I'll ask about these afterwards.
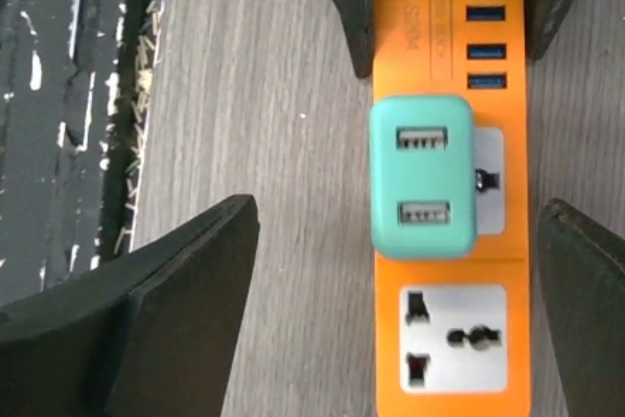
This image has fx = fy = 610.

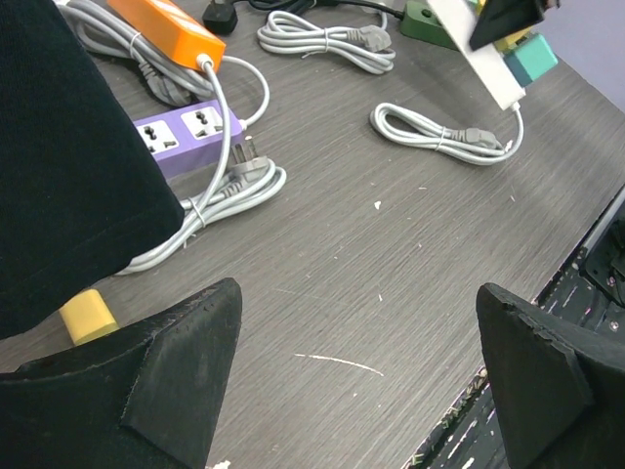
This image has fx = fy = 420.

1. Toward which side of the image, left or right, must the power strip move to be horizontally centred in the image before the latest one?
left
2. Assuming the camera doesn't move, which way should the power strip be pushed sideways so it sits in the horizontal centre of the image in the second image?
right
